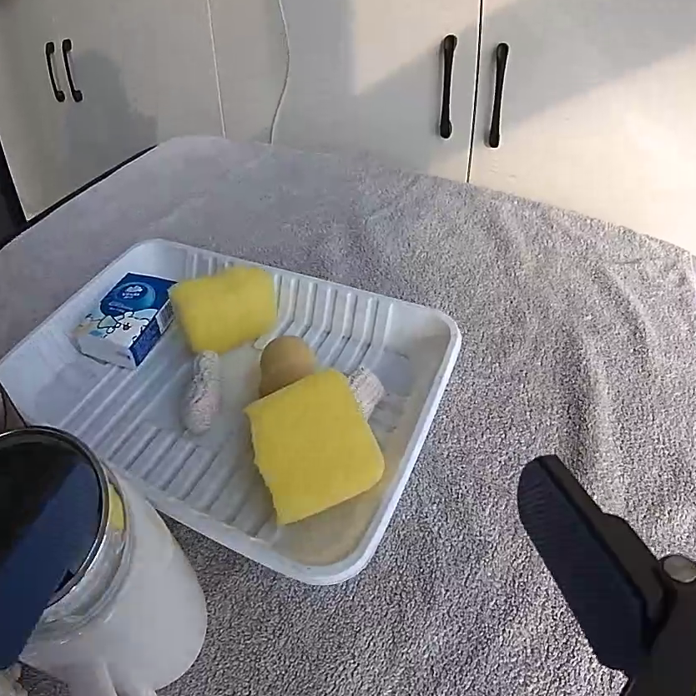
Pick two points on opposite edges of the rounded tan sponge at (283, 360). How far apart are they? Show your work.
Real size ≈ 3.4 cm
Edges: (260, 372), (310, 348)
Size in pixels = √((310 − 260)² + (372 − 348)²) = 55 px
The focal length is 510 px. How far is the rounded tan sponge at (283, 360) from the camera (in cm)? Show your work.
Distance from the camera = focal length × real size / size in pixels = 510 × 3.4 / 55 = 31.5 cm
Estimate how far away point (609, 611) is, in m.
0.063
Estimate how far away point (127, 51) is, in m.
0.744
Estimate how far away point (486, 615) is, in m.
0.206
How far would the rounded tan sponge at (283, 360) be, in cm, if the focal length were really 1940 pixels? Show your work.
Distance from the camera = focal length × real size / size in pixels = 1940 × 3.4 / 55 = 119.9 cm
